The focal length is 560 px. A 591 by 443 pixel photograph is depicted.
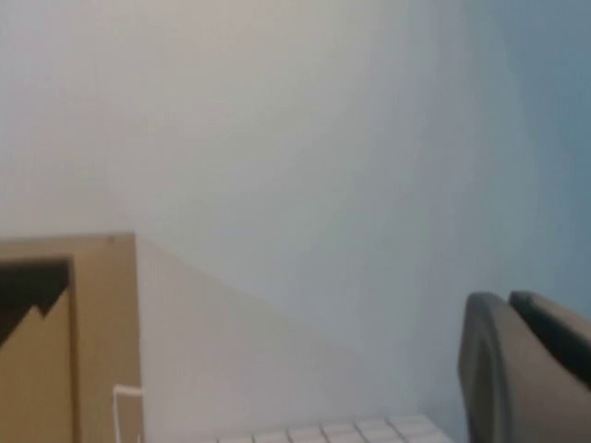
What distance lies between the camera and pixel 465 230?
83.6 centimetres

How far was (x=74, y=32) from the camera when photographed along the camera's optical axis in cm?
72.8

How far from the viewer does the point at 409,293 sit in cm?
82.7

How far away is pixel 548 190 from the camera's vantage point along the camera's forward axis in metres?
0.86

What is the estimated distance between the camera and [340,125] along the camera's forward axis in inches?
31.18

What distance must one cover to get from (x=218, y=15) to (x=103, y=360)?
0.48 metres

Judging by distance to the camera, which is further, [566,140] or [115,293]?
[566,140]

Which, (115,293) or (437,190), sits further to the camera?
(437,190)

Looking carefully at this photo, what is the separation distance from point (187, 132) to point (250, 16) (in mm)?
179

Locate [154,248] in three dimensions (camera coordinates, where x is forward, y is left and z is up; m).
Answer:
(0.771, 0.183, -0.021)

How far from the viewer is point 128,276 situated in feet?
2.20

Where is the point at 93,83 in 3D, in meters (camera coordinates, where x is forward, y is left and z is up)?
(0.737, 0.254, 0.197)

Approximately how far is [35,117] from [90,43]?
120 millimetres

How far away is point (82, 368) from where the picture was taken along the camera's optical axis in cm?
41.6

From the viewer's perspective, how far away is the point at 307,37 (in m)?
0.78

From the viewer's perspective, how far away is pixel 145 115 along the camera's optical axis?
29.51 inches

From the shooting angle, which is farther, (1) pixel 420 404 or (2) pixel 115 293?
(1) pixel 420 404

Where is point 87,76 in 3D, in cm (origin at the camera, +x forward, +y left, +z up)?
(73.5, 26.1, 20.7)

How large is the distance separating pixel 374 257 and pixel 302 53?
12.09 inches

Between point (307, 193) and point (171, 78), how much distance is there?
241 millimetres

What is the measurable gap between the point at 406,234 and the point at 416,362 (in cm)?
19.2
